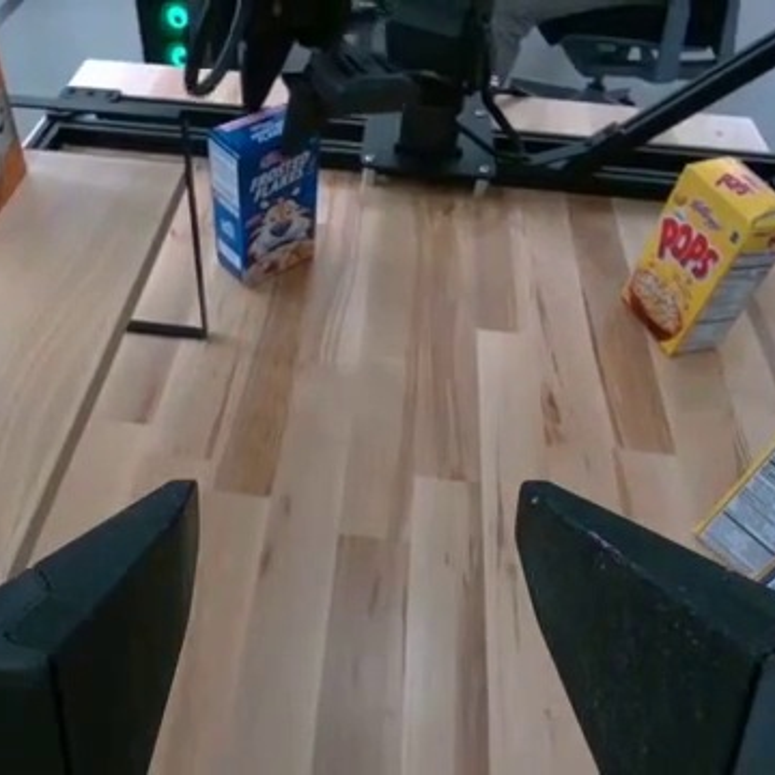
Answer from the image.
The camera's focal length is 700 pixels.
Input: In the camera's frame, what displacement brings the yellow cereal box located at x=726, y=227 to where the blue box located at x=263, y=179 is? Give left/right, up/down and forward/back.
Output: left 0.310 m, up 0.045 m, forward 0.047 m
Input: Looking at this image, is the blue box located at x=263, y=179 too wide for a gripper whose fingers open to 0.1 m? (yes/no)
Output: no
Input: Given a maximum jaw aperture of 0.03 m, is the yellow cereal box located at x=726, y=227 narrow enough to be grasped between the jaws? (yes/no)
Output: no
